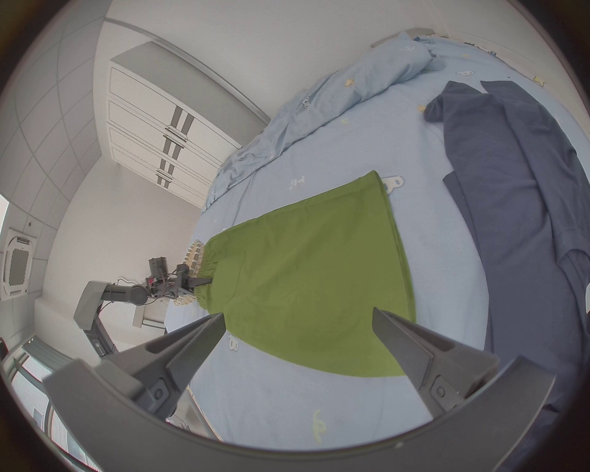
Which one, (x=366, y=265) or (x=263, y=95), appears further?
(x=263, y=95)

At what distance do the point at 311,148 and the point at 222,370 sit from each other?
622 millimetres

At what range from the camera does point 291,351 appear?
18.7cm

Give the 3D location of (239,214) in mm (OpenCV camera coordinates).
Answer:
(-205, -85, 579)

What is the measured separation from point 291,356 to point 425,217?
25.0 cm

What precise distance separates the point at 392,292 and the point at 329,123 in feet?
1.590

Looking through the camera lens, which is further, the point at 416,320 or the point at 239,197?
the point at 239,197

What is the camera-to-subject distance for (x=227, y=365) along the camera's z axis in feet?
0.926

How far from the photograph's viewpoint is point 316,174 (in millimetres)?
350

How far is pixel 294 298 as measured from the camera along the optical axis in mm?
224

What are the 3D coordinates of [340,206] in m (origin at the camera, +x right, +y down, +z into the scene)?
(0.074, -0.048, 0.243)

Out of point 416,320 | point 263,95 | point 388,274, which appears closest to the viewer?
point 416,320

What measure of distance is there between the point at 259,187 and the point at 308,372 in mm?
538

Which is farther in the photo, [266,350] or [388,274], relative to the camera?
[266,350]

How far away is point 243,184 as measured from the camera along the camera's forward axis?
724 millimetres

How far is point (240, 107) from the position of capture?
4.018ft

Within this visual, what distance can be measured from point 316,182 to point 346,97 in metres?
0.308

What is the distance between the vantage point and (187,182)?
1764mm

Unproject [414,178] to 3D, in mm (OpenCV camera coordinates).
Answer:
(173, -83, 187)

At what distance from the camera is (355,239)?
0.689 ft

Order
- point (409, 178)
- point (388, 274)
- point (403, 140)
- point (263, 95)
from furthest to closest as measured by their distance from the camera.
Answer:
point (263, 95) > point (403, 140) > point (409, 178) > point (388, 274)

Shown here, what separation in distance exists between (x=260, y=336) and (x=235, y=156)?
936 mm

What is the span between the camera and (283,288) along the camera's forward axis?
243 millimetres
